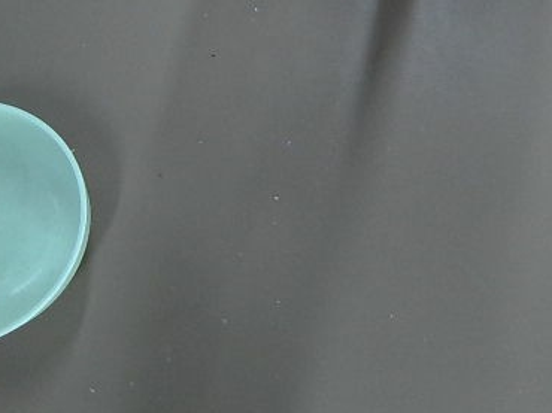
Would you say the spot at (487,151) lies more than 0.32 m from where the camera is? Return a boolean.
True
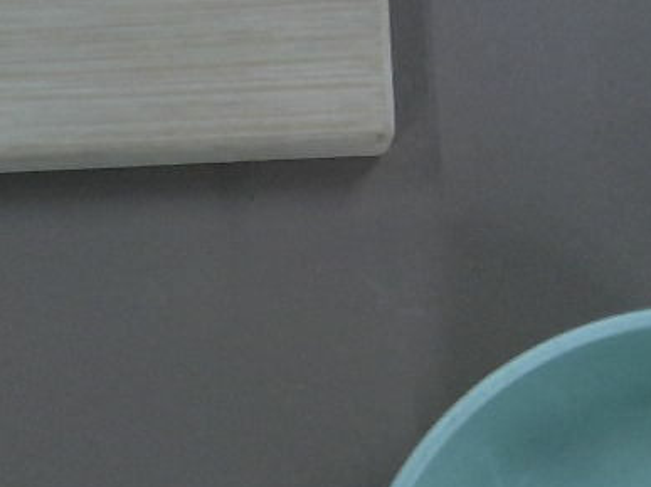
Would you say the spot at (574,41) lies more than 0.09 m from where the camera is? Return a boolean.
True
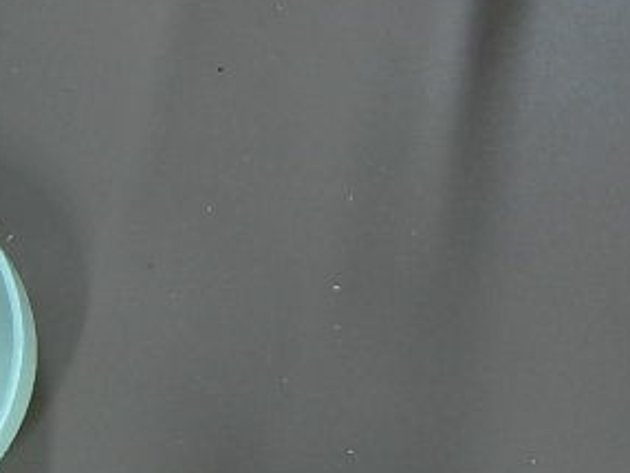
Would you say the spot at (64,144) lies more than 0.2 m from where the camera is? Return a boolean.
True
